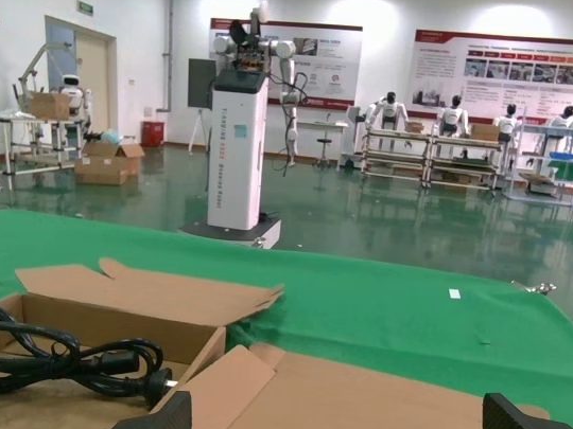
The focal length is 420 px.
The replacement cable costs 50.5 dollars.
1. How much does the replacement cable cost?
The replacement cable costs 50.5 dollars.
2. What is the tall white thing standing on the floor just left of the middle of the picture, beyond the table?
A robot
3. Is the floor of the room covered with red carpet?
No, the floor is a shiny green surface.
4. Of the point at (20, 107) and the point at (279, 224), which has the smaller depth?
point at (279, 224)
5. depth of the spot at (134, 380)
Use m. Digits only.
0.38
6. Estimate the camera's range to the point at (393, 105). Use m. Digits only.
6.28
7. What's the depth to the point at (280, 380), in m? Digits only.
0.41
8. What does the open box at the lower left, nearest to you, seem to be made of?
Brown cardboard
